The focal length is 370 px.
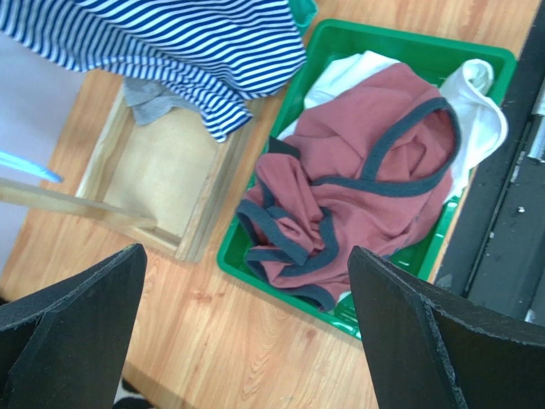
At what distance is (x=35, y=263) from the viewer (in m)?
0.662

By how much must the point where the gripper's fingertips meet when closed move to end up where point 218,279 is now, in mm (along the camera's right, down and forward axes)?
(-72, 93, 405)

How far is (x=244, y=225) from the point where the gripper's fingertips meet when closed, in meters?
0.298

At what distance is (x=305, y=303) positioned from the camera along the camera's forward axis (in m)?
0.447

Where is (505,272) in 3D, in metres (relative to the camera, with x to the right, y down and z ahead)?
(0.275, 0.081, 0.451)

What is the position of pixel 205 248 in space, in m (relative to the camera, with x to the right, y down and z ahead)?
(-0.105, 0.069, 0.567)

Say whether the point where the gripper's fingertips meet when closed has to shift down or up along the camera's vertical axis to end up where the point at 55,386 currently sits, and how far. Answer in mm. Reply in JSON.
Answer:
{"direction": "down", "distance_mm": 19}

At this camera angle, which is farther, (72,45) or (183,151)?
(183,151)

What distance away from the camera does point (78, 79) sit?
0.703 m

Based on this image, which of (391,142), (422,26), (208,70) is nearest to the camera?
(391,142)

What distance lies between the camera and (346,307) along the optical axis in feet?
1.575

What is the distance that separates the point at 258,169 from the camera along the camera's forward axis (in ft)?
1.352

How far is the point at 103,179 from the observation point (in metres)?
0.624

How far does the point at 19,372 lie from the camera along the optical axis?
6.4 cm

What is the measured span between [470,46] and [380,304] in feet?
1.475

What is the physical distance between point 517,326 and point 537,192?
0.467m

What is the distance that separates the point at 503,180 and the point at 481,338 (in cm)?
48.6

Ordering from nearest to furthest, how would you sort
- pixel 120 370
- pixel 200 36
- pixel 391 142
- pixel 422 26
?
pixel 120 370 < pixel 391 142 < pixel 200 36 < pixel 422 26

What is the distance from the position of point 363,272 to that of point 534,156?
44.7cm

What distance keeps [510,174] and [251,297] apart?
37.4 centimetres

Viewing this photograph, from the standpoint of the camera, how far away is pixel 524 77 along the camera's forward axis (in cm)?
49.5

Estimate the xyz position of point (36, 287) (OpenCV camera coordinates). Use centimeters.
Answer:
(-44.1, 15.4, 65.2)

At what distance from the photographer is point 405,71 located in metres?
0.437

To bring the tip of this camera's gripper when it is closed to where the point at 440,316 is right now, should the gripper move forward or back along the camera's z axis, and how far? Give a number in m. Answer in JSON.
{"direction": "back", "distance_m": 0.067}

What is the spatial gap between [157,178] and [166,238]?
119 mm

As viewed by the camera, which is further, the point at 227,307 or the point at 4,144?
the point at 4,144

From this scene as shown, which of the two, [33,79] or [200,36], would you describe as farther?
[33,79]
